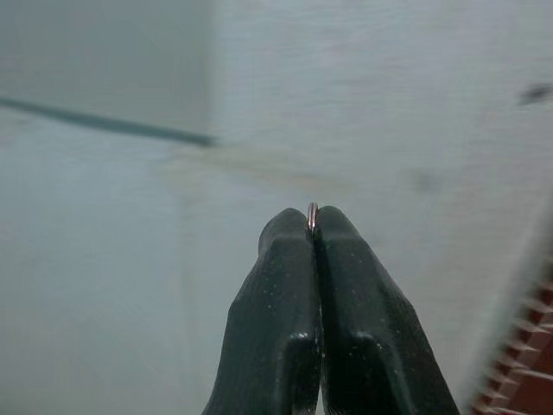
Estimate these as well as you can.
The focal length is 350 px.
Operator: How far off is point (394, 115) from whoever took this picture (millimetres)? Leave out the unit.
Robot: 265
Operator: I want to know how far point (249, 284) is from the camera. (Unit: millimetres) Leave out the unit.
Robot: 68
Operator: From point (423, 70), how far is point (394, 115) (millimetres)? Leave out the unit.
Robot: 36
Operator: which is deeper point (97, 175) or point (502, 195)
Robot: point (97, 175)
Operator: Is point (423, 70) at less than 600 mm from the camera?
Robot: yes
